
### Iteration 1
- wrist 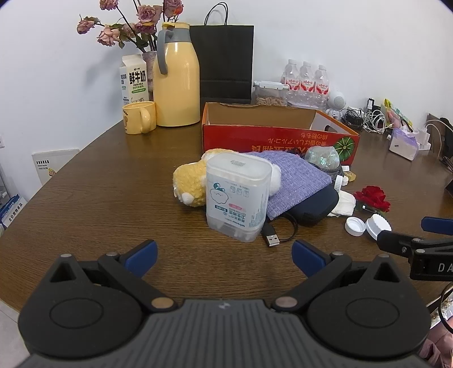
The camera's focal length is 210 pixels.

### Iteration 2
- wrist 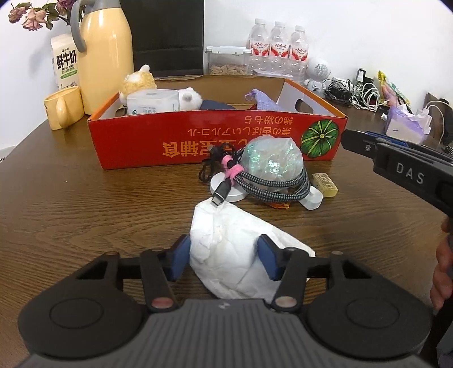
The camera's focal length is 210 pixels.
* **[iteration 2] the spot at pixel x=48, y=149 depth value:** 0.29 m.
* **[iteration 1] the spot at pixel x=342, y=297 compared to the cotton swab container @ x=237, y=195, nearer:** The spot at pixel x=342, y=297.
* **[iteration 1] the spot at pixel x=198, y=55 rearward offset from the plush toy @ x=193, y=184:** 0.35 m.
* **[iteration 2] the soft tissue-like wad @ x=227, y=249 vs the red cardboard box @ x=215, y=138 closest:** The soft tissue-like wad.
